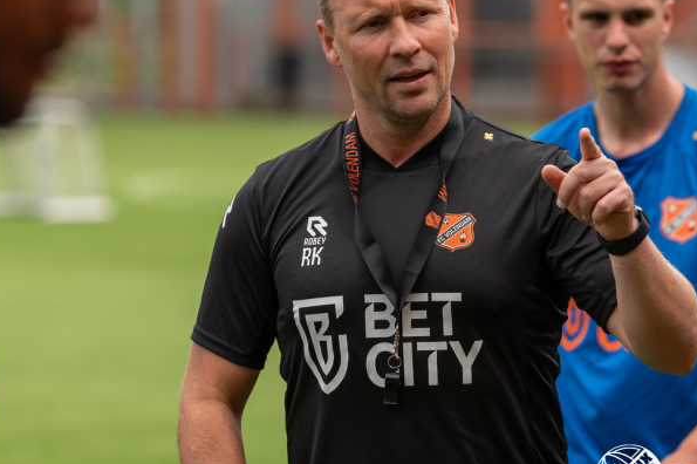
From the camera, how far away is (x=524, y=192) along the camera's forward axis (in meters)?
5.36

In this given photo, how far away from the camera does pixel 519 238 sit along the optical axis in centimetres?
525

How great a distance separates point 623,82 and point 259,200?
2.28 metres

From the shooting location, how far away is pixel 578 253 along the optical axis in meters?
5.18

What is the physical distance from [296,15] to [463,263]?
54.6 m

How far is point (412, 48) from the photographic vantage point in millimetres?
5545

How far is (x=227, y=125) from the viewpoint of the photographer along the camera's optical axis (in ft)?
180

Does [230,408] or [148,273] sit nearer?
[230,408]

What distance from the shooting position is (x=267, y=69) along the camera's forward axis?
61.1 metres

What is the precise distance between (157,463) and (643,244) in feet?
28.4

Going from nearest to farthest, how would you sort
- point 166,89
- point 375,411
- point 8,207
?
point 375,411 → point 8,207 → point 166,89

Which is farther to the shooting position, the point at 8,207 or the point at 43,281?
the point at 8,207

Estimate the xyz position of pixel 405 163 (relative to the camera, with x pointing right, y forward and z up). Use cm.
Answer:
(14, 563, 17)

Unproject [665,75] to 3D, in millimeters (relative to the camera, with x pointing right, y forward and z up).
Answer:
(1083, 7805, 533)

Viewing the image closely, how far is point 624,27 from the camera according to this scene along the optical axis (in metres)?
7.81

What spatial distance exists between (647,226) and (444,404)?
69 centimetres

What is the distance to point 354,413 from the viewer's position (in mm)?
5271

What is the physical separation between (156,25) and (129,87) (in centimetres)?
199

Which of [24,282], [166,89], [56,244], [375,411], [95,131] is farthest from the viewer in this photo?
[166,89]

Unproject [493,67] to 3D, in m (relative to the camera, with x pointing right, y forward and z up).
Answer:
(3.67, 57.88, 4.16)

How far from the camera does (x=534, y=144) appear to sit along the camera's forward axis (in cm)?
563

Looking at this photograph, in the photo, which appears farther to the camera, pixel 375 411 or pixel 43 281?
pixel 43 281

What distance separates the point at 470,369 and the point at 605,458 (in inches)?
82.7
